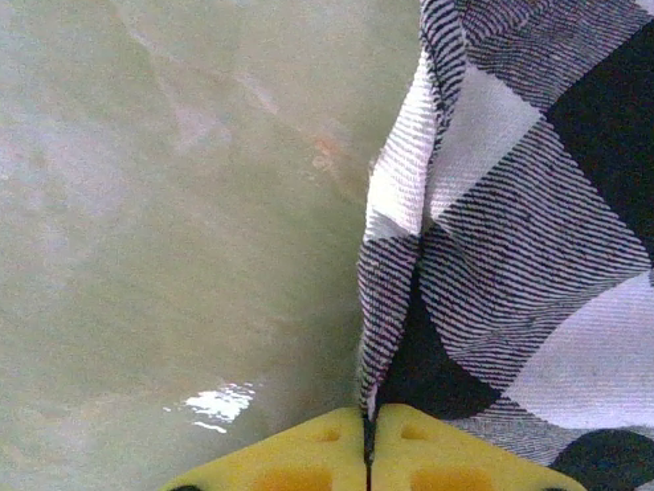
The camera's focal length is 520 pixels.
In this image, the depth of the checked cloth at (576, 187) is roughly 10 centimetres.
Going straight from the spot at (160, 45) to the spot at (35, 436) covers 7 centimetres.
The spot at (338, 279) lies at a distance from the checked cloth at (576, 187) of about 5 centimetres.
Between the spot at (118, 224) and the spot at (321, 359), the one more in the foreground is the spot at (118, 224).
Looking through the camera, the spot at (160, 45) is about 8 centimetres away.
